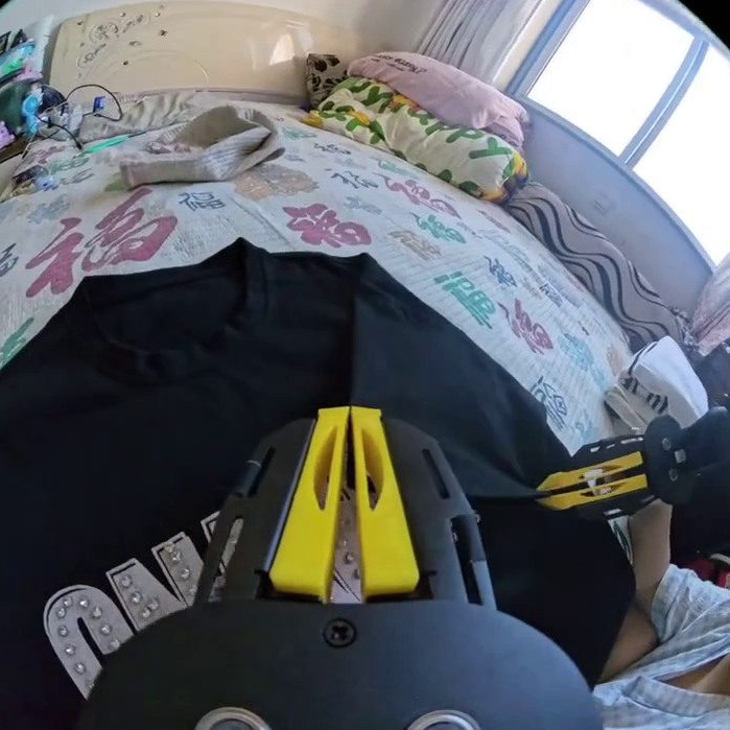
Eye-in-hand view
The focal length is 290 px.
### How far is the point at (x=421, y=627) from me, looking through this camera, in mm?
roughly 41 millimetres

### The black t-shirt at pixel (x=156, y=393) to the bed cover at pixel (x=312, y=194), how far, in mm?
roughly 494 millimetres

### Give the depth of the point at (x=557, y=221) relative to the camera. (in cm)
roughly 111.0 centimetres

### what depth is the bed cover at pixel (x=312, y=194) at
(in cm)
roughly 53.2 centimetres

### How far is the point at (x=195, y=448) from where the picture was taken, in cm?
roughly 19.1 centimetres

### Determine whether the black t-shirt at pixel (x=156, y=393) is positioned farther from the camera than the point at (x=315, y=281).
no

